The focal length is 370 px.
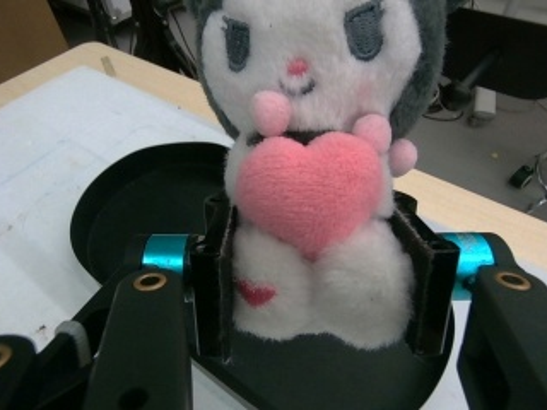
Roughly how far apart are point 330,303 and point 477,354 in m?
0.028

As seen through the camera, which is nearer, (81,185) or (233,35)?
(233,35)

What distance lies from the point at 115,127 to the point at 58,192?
0.100 meters

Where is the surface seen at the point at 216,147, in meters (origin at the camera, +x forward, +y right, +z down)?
(0.338, -0.052, -0.052)

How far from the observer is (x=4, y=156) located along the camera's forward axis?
385 millimetres

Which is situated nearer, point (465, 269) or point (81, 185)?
point (465, 269)

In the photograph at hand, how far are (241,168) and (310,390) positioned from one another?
0.641 ft

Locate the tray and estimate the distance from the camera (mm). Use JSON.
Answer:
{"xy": [118, 195], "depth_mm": 334}

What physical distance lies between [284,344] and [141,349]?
210 mm

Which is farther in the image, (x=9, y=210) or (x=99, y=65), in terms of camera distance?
(x=99, y=65)

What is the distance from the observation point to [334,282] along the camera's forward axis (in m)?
0.076

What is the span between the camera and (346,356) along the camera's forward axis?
24.1 centimetres

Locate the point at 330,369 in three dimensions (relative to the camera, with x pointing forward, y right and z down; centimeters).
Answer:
(23.6, 3.6, 10.5)

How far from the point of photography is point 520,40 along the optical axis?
0.123 meters

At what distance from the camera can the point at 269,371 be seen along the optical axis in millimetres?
237

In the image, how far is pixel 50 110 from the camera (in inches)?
17.15

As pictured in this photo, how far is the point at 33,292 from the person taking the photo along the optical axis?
10.92 inches

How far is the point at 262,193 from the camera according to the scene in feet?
0.244
